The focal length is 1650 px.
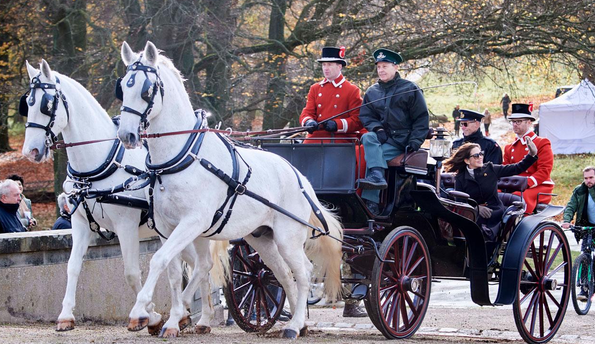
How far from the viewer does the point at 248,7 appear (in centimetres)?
3060

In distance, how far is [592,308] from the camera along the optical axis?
21714 mm

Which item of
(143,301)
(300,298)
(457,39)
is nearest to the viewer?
(143,301)

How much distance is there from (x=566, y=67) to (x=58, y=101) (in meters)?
17.1

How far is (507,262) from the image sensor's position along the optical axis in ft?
47.2

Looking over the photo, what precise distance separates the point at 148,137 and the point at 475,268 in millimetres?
3990

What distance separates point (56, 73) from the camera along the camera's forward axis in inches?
523

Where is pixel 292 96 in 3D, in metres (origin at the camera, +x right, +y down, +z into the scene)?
(-0.09, -1.32, 28.87)

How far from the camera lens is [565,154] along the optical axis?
188 ft

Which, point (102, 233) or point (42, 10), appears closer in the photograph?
point (102, 233)

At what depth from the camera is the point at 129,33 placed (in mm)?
28455

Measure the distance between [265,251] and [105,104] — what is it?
15.5 meters

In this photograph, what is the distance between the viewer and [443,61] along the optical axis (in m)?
28.9

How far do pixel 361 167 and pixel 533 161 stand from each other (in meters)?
2.73

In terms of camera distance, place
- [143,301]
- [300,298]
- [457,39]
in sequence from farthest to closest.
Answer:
[457,39]
[300,298]
[143,301]

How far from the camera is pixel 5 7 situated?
1193 inches

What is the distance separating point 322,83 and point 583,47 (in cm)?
1276

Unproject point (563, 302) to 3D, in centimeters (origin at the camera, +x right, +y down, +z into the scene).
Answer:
(246, 120, 1519)

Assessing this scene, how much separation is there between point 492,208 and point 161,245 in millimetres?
4201

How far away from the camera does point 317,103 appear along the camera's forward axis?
51.1 ft

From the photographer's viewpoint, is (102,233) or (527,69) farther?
(527,69)

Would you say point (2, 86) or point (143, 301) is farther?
point (2, 86)

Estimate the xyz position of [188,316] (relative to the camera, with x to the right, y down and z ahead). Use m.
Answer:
(-0.87, 1.15, 13.11)
